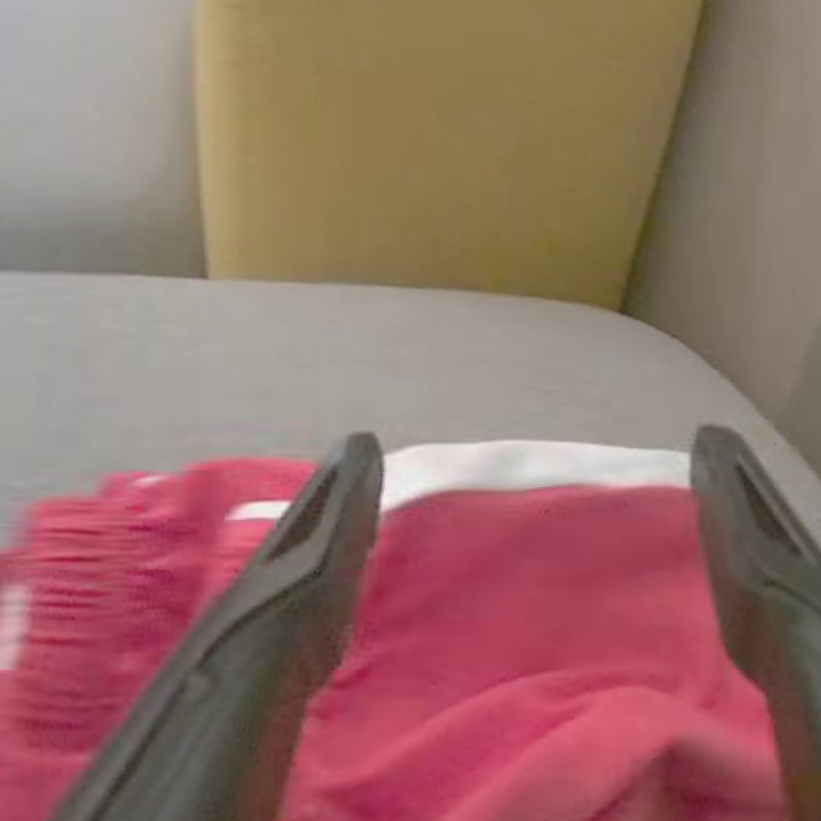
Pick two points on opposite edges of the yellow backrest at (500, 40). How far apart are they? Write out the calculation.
Physical size ≈ 31.4 cm
Edge pixels: (194, 40), (696, 40)
Size in pixels = 696 − 194 = 502 px
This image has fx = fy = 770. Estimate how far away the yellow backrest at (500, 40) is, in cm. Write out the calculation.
Depth = focal length × physical size / size in pixels = 770 × 31.4 / 502 = 48.2 cm
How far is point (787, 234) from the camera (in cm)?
45.8
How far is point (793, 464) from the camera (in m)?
0.37
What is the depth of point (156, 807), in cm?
5.9
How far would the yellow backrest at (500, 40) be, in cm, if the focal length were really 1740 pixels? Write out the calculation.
Depth = focal length × physical size / size in pixels = 1740 × 31.4 / 502 = 108.8 cm
